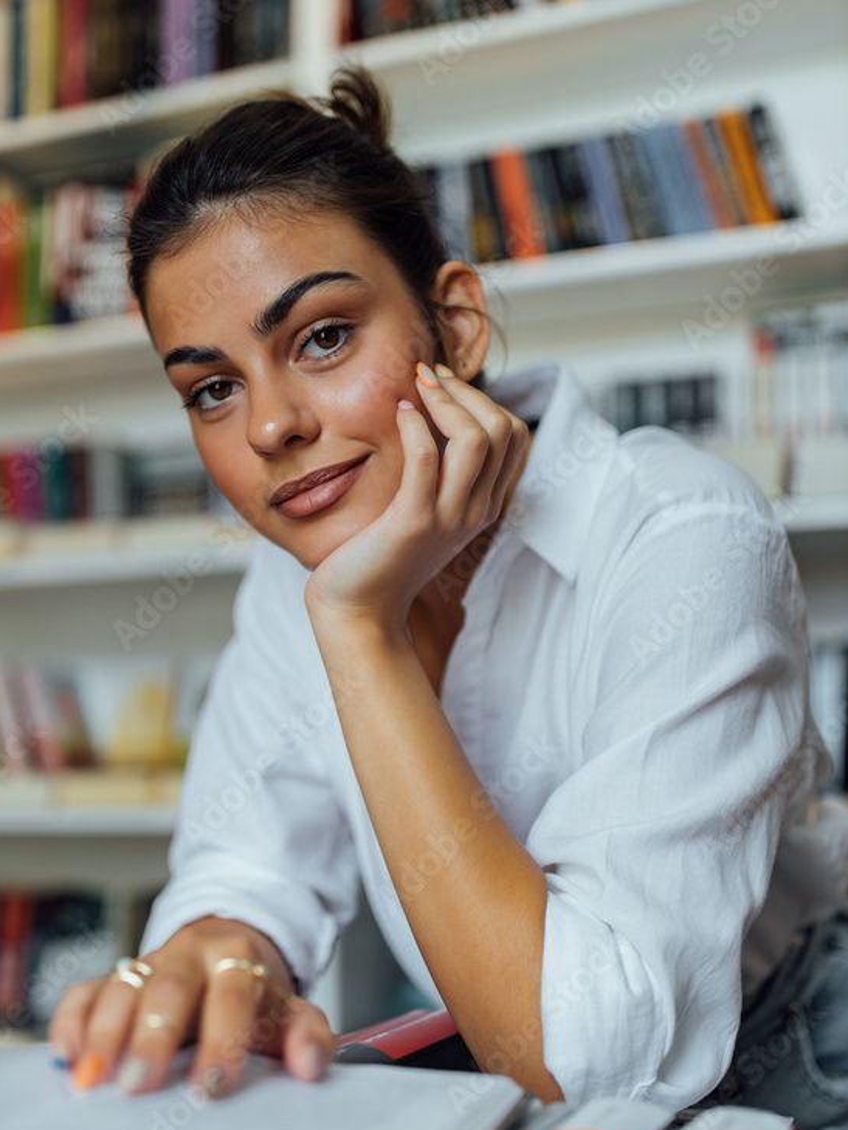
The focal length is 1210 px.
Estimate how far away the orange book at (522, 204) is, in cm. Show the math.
Opposite edges: (507, 149), (529, 258)
Real size ≈ 16.4 cm
Apparent size = √((529 − 507)² + (258 − 149)²) = 111 px
Depth = focal length × real size ÷ apparent size = 1210 × 16.4 ÷ 111 = 178.8 cm
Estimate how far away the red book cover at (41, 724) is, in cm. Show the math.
Opposite edges: (23, 662), (58, 771)
Real size ≈ 19.8 cm
Apparent size = √((58 − 23)² + (771 − 662)²) = 114 px
Depth = focal length × real size ÷ apparent size = 1210 × 19.8 ÷ 114 = 210.2 cm
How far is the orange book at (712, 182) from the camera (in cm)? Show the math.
Opposite edges: (695, 123), (731, 228)
Real size ≈ 15.6 cm
Apparent size = √((731 − 695)² + (228 − 123)²) = 111 px
Depth = focal length × real size ÷ apparent size = 1210 × 15.6 ÷ 111 = 170.1 cm
